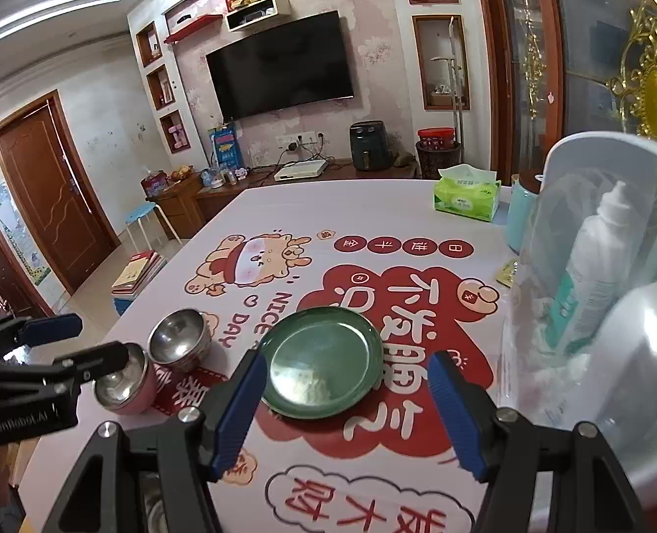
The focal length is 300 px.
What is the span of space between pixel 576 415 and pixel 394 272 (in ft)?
1.324

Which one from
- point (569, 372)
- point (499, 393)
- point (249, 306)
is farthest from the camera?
point (249, 306)

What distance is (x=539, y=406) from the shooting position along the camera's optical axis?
6.59 inches

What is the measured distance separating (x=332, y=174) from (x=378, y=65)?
0.806 metres

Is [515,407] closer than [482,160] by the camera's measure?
Yes

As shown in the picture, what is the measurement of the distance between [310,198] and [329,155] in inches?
58.36

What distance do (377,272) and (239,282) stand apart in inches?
10.51

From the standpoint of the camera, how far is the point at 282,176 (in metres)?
2.003

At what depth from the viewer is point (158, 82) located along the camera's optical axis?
2.084 meters

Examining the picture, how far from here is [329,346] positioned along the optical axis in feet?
1.309

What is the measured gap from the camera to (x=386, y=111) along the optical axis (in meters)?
1.782

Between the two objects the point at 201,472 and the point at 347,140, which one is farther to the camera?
the point at 347,140

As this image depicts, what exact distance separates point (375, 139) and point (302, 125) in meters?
0.646

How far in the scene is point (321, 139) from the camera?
6.812ft

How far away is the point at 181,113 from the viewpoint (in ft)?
7.147

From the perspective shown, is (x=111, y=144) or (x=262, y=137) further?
(x=111, y=144)

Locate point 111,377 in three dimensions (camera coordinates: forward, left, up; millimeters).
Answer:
(369, 354, -173)

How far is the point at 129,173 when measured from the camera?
3.056 metres

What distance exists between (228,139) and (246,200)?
5.613 ft

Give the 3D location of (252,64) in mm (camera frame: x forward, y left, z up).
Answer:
(1789, 576, 1474)

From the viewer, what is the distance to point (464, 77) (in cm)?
138.0

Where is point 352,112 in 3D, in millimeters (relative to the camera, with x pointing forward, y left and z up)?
(1871, -153, 1058)

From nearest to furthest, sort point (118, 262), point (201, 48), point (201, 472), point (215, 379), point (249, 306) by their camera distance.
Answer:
point (201, 472)
point (215, 379)
point (249, 306)
point (201, 48)
point (118, 262)
